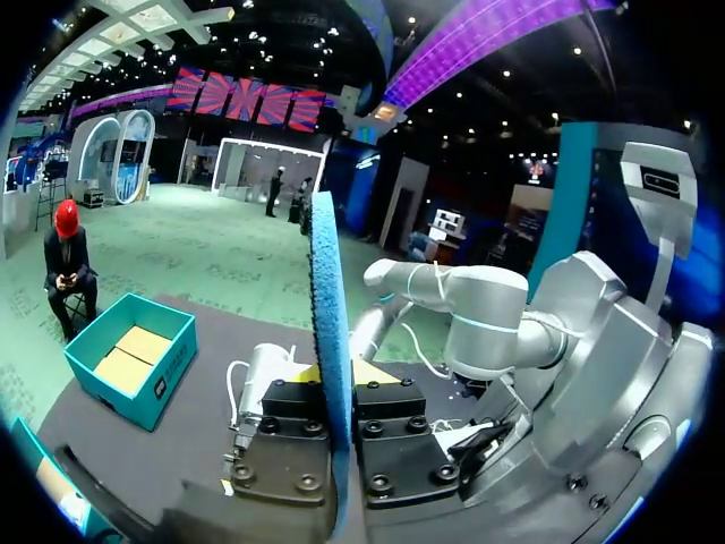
Tell me how far into the scene point <433, 285> sits, measured from the camera.
1.5 ft

Is it point <348, 79> or point <493, 428> that's closer to the camera?
point <493, 428>

what is distance of point <169, 275> to the camera
7.5 ft

Is point <209, 297> nearer to the camera than point <397, 90>, or the other way round?
point <209, 297>

camera to point <468, 331> distance pls
1.1 ft

What is the direct line distance between point <493, 428> and point <397, 90>?
22.1 ft

Point <468, 331> from point <169, 275>, distance?
10.3 ft

